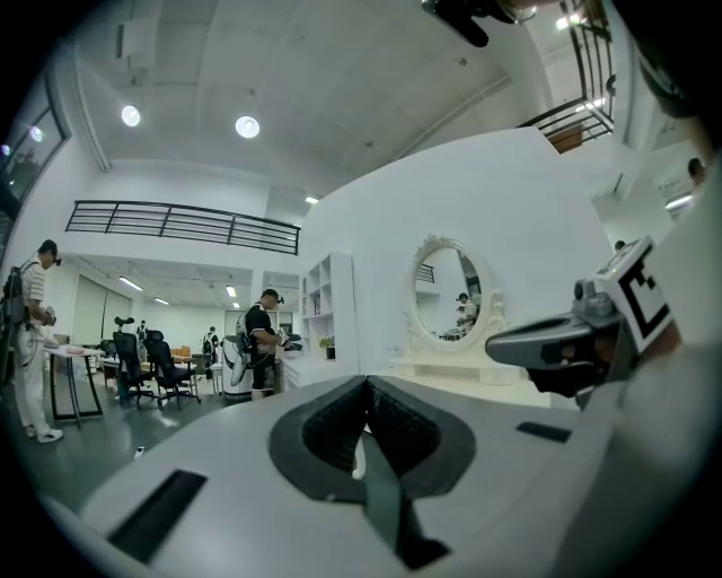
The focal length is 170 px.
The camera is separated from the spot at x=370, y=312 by 1.6 m.
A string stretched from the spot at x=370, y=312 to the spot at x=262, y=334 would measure 1.3 m.
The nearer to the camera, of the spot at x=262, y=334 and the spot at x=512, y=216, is the spot at x=512, y=216.
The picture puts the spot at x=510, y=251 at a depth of 0.7 m.
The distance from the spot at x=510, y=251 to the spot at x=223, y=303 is 6.8 m.
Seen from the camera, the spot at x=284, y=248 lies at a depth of 3.9 m.
